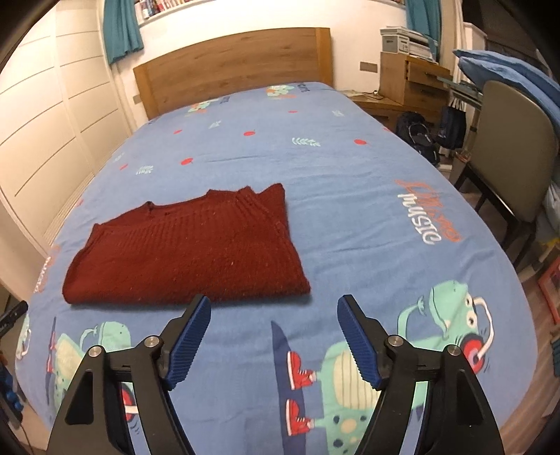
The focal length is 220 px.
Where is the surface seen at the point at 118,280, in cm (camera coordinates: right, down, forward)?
(-29.2, 7.2, 32.0)

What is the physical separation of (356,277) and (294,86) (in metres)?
1.51

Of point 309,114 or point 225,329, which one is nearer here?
point 225,329

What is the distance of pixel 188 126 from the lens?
94.9 centimetres

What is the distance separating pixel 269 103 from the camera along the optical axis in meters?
1.02

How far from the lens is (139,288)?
0.30m

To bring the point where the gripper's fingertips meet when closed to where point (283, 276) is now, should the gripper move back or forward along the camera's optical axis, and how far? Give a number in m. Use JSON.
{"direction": "forward", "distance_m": 0.162}

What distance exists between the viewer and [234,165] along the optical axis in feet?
1.91

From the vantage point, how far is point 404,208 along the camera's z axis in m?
0.41

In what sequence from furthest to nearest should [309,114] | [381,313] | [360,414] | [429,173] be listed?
[309,114]
[429,173]
[381,313]
[360,414]

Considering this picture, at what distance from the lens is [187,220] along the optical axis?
0.39 meters

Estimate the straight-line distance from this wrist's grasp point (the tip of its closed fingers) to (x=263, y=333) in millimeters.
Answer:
170

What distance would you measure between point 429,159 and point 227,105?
4.829 feet

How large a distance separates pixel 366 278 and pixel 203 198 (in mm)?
378

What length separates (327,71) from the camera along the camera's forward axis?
1.29 meters

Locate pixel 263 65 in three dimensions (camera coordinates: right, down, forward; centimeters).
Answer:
(-10.5, -133.3, 126.0)

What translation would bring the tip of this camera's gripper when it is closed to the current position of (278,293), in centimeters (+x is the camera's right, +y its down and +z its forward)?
(0.0, 3.5, 16.0)

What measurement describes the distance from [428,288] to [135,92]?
2293 mm

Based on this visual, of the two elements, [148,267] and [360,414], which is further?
[148,267]

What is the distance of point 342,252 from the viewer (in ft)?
1.16

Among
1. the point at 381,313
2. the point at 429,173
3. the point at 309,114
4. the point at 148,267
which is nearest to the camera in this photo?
the point at 381,313

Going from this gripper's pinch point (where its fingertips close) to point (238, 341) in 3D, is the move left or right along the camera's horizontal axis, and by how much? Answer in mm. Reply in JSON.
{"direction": "left", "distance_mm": 53}

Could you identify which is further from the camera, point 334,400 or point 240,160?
point 240,160

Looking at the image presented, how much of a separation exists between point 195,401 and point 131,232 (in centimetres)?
36.0

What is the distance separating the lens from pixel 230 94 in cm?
138.3

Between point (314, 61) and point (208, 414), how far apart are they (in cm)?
193.6

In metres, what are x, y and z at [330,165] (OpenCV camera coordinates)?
(0.140, -0.198, 0.539)
